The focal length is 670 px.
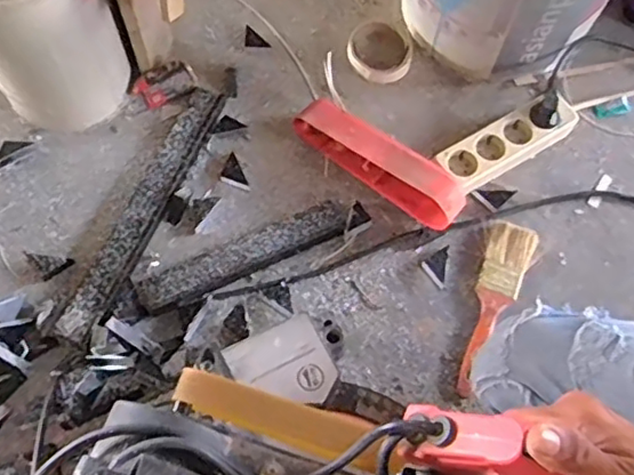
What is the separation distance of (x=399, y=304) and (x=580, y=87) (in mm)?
404

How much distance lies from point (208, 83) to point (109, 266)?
11.73 inches

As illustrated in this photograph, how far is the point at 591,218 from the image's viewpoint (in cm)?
84.2

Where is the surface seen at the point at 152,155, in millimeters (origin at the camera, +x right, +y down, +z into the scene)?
(-214, -106, 864)

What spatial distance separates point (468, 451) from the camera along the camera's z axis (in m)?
0.404

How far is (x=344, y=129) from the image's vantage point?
32.65 inches

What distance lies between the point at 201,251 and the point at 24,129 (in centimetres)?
29.9

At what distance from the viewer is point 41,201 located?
834 mm

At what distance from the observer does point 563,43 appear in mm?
869

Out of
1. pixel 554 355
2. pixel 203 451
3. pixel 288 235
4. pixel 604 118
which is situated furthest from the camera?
pixel 604 118

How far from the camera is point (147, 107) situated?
0.895 m

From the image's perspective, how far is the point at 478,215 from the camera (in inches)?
33.30

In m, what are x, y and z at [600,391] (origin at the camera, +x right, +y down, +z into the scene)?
(0.239, 0.130, 0.572)

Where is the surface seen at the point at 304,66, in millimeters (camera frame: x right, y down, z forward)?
(-18, -238, 933)

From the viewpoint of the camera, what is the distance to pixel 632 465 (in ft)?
1.233

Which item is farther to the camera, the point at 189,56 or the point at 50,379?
the point at 189,56

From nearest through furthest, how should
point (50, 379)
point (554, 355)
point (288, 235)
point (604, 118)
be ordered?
point (554, 355) < point (50, 379) < point (288, 235) < point (604, 118)

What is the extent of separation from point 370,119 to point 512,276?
0.280m

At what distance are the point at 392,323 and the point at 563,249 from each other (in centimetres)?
23.2

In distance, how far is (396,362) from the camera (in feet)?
2.530

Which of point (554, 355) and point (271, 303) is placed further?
point (271, 303)

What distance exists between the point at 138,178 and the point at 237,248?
167 mm

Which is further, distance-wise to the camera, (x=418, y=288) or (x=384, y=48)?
(x=384, y=48)
